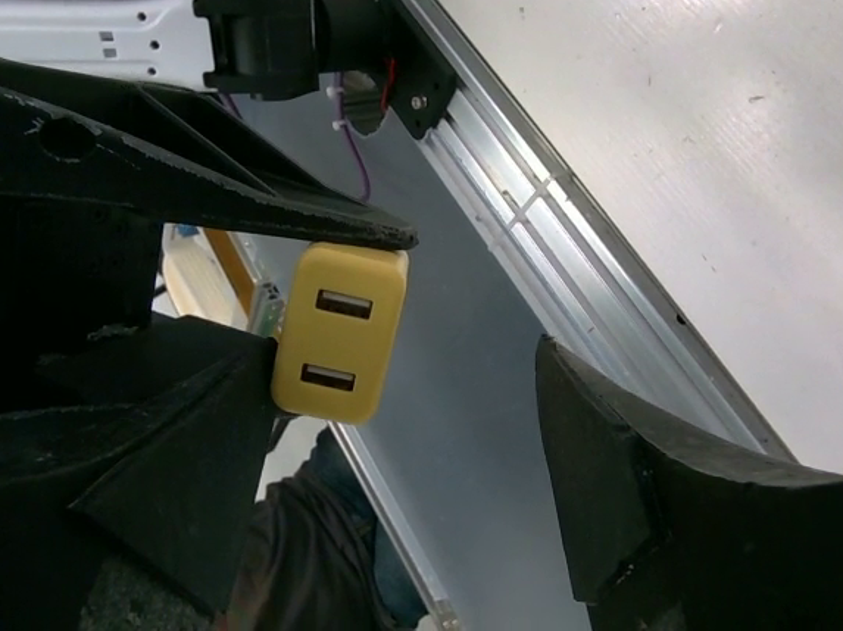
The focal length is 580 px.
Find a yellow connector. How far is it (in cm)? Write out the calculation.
Pixel: (347, 291)
Edges: (320, 416), (357, 247)
Size in the image = √((357 − 320)² + (416 − 247)²) = 173 px
Physical size ≈ 4.1 cm
Depth = focal length × physical size ÷ size in the image = 580 × 4.1 ÷ 173 = 13.7 cm
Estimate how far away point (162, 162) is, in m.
0.12
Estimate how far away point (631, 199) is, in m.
0.35
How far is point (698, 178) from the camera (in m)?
0.32
